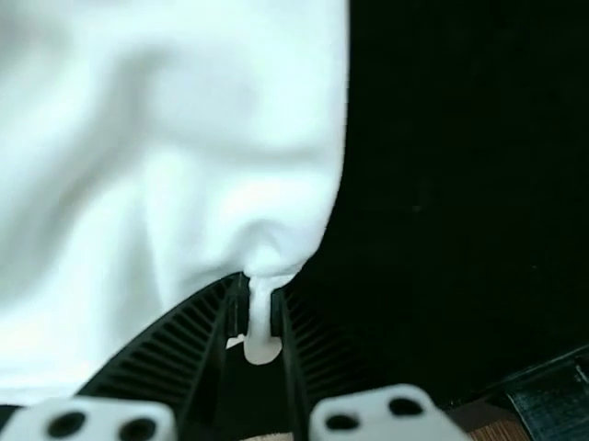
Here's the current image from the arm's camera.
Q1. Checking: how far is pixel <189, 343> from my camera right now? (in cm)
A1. 11.5

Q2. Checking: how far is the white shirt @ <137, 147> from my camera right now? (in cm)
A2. 13.6

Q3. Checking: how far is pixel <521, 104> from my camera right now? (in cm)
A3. 10.9

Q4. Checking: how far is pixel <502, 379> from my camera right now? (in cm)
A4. 18.4

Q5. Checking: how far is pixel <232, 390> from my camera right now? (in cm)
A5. 16.9

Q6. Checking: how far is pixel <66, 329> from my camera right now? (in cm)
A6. 15.8

